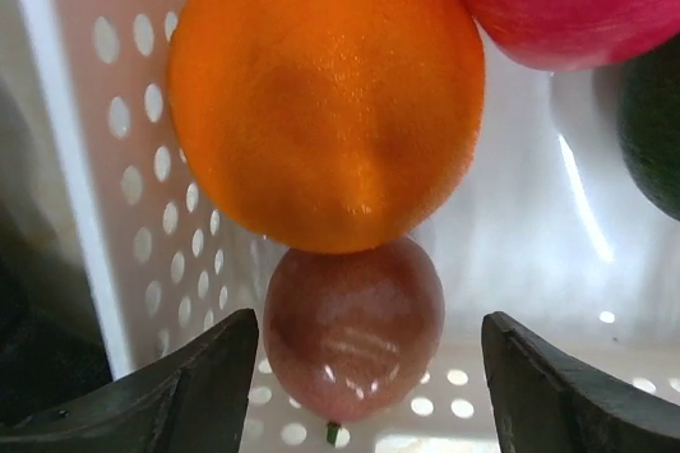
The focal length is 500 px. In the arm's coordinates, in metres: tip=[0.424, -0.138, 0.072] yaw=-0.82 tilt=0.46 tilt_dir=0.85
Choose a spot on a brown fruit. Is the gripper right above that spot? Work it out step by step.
Brown fruit: pixel (354, 320)
Going straight down, the gripper lands at: (370, 325)
Error right in the picture: about -0.004 m
Error up in the picture: about 0.004 m
Picture right, in the arm's axes = (cos(yaw), sin(yaw)) = (cos(-0.82), sin(-0.82)) = (0.682, -0.731)
Picture up, in the arm's axes = (-sin(yaw), cos(yaw)) = (0.731, 0.682)
Move = error right * picture right + error up * picture up = -0.004 * (0.682, -0.731) + 0.004 * (0.731, 0.682) = (0.000, 0.006) m
New position = tip + move = (0.424, -0.138) + (0.000, 0.006) = (0.424, -0.132) m
Distance to move = sqrt(0.000^2 + 0.006^2) = 0.006 m
Lined up (within 0.02 m)? 0.006 < 0.02, so yes
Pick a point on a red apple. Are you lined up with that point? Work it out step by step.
Red apple: pixel (558, 10)
Going straight down, the gripper lands at: (370, 325)
Error right in the picture: about 0.039 m
Error up in the picture: about 0.083 m
Picture right, in the arm's axes = (cos(yaw), sin(yaw)) = (cos(-0.82), sin(-0.82)) = (0.682, -0.731)
Picture up, in the arm's axes = (-sin(yaw), cos(yaw)) = (0.731, 0.682)
Move = error right * picture right + error up * picture up = 0.039 * (0.682, -0.731) + 0.083 * (0.731, 0.682) = (0.087, 0.028) m
New position = tip + move = (0.424, -0.138) + (0.087, 0.028) = (0.511, -0.110) m
Distance to move = sqrt(0.087^2 + 0.028^2) = 0.091 m
Lined up (within 0.02 m)? 0.091 >= 0.02, so no
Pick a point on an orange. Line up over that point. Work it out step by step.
Orange: pixel (325, 72)
Going straight down, the gripper lands at: (370, 325)
Error right in the picture: about -0.007 m
Error up in the picture: about 0.072 m
Picture right, in the arm's axes = (cos(yaw), sin(yaw)) = (cos(-0.82), sin(-0.82)) = (0.682, -0.731)
Picture up, in the arm's axes = (-sin(yaw), cos(yaw)) = (0.731, 0.682)
Move = error right * picture right + error up * picture up = -0.007 * (0.682, -0.731) + 0.072 * (0.731, 0.682) = (0.048, 0.054) m
New position = tip + move = (0.424, -0.138) + (0.048, 0.054) = (0.472, -0.084) m
Distance to move = sqrt(0.048^2 + 0.054^2) = 0.072 m
Lined up already (within 0.02 m)? 0.072 >= 0.02, so no
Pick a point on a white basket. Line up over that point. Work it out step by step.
White basket: pixel (546, 237)
Going straight down, the gripper lands at: (370, 325)
Error right in the picture: about 0.064 m
Error up in the picture: about 0.009 m
Picture right, in the arm's axes = (cos(yaw), sin(yaw)) = (cos(-0.82), sin(-0.82)) = (0.682, -0.731)
Picture up, in the arm's axes = (-sin(yaw), cos(yaw)) = (0.731, 0.682)
Move = error right * picture right + error up * picture up = 0.064 * (0.682, -0.731) + 0.009 * (0.731, 0.682) = (0.050, -0.041) m
New position = tip + move = (0.424, -0.138) + (0.050, -0.041) = (0.474, -0.179) m
Distance to move = sqrt(0.050^2 + (-0.041)^2) = 0.065 m
Lined up already (within 0.02 m)? 0.065 >= 0.02, so no
